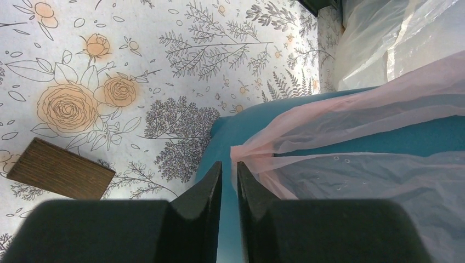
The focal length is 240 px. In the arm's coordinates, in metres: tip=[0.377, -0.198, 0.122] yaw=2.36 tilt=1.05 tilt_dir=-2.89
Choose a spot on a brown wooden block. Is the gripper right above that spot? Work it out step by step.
Brown wooden block: at (49, 168)
Where the gripper would land: (157, 150)
Error right in the image ~ -0.087 m
Error up in the image ~ -0.006 m
Image right, in the arm's axes = (cos(yaw), sin(yaw)) = (cos(2.36), sin(2.36)) = (-0.710, 0.704)
Image up, in the arm's axes = (-sin(yaw), cos(yaw)) = (-0.704, -0.710)
Move = error right * image right + error up * image up = -0.087 * (-0.710, 0.704) + (-0.006) * (-0.704, -0.710) = (0.066, -0.057) m
New position = tip + move = (0.377, -0.198) + (0.066, -0.057) = (0.443, -0.255) m
Length of the move = sqrt(0.066**2 + (-0.057)**2) = 0.087 m
Lined up (within 0.02 m)? 0.087 >= 0.02, so no
